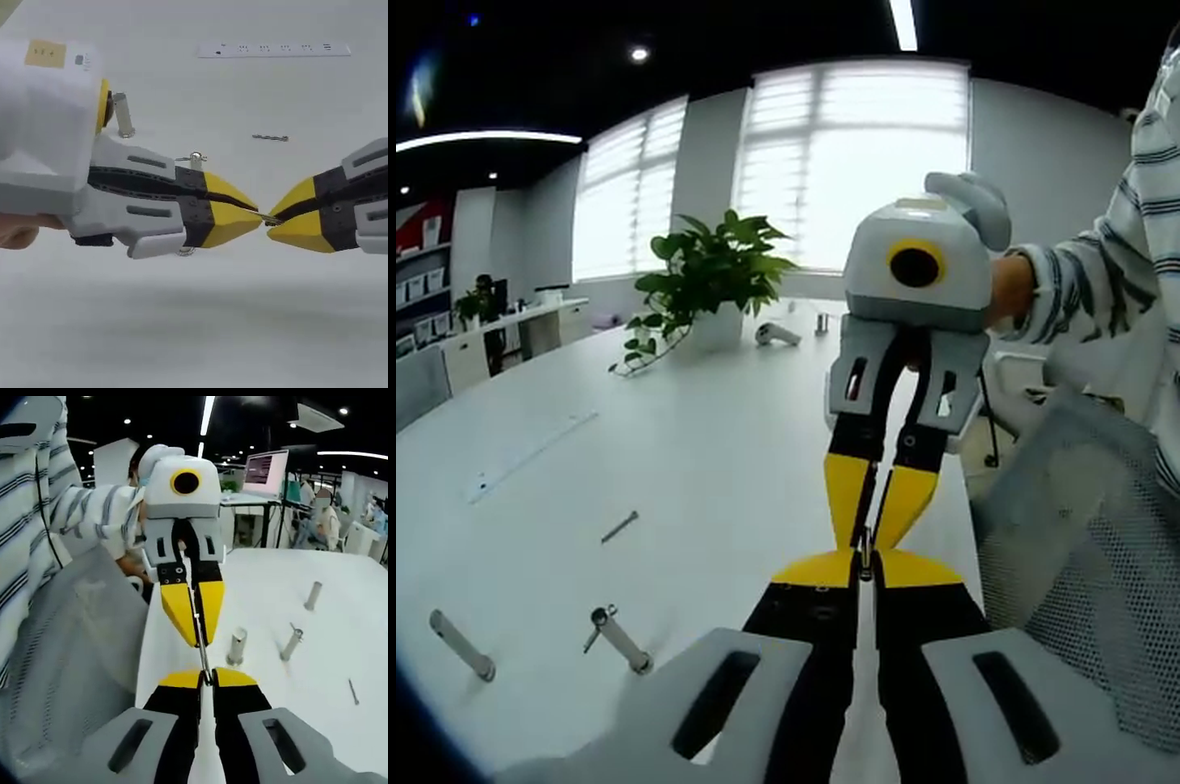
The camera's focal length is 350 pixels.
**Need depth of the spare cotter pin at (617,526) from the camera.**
around 29.5 cm

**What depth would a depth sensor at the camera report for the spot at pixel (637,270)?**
around 299.4 cm

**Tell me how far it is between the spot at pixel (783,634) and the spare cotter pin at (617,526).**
around 29.8 cm

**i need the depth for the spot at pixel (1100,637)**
around 10.6 cm

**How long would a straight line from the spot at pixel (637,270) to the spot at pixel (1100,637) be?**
around 359.9 cm

